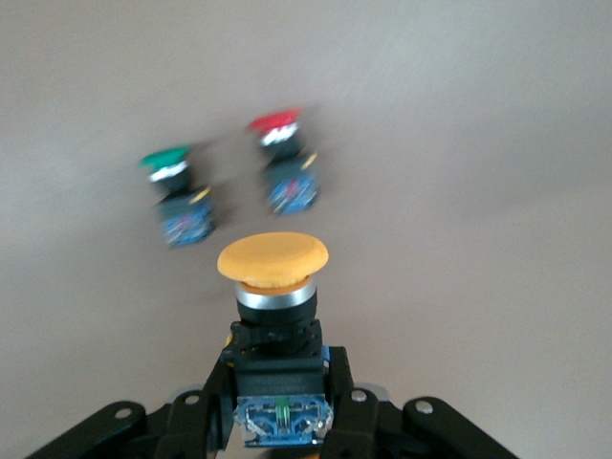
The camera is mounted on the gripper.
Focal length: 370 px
Say the depth of the point at (251, 223). Report lengths in m.
0.339 meters

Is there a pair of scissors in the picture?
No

Determine whether the point at (399, 112) or the point at (438, 426) is closer to the camera.
the point at (438, 426)

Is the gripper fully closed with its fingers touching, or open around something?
Open around an object

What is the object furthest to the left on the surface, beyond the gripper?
A green push button switch

What is the depth value of the yellow button seen at (274, 283)? Report lengths in m.
0.122 meters

Please give distance of the yellow button seen at (274, 283) from the point at (507, 93). Report lengths in m.
0.279 meters

